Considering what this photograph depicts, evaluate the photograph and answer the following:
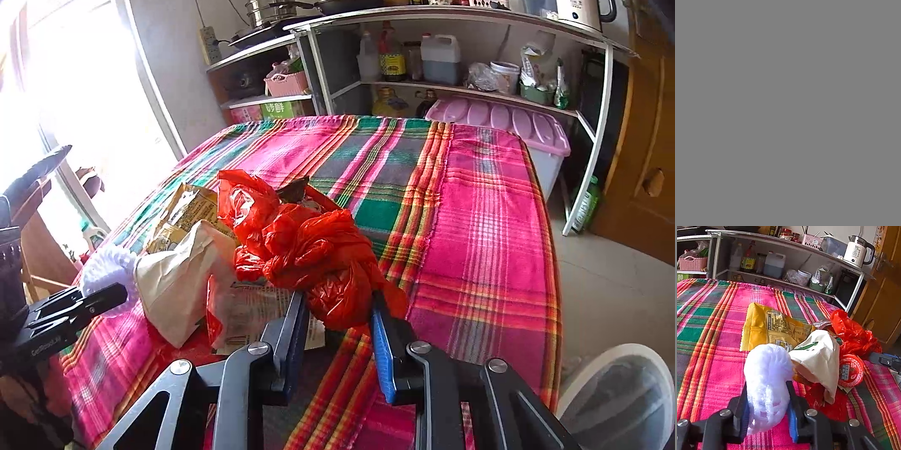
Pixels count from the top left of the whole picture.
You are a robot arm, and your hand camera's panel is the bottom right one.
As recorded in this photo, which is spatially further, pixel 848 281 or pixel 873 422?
pixel 848 281

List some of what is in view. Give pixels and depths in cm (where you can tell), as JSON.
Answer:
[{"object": "kettle", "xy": [857, 250], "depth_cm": 75.9}, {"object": "yellow snack bag", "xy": [770, 328], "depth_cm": 17.8}, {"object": "white paper bag", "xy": [818, 360], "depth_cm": 15.1}, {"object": "white foam fruit net", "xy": [767, 374]}, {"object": "round red lid", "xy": [849, 372], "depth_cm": 18.4}]

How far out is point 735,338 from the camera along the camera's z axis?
0.686ft

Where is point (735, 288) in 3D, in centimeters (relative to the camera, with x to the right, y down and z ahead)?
(-15.2, -15.0, 38.3)

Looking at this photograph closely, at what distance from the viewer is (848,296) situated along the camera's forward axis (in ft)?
3.68

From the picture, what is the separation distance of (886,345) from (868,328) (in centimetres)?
44.6

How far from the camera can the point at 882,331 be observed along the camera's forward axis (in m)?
1.27

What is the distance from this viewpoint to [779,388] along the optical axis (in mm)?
98

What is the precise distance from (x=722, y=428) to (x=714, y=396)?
83 mm

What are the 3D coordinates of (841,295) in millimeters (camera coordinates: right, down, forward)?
(487, -381, 1199)

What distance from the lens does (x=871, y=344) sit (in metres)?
0.21

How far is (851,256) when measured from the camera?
0.80 m

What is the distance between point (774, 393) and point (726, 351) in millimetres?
118

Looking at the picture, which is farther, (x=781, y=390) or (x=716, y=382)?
(x=716, y=382)

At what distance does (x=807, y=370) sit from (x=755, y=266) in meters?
1.18

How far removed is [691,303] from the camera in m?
0.25

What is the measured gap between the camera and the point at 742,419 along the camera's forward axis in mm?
69

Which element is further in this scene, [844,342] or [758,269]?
[758,269]
